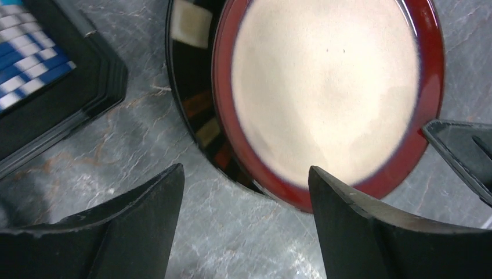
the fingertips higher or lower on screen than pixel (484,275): higher
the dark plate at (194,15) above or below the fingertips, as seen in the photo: above
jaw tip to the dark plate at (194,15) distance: 10.1cm
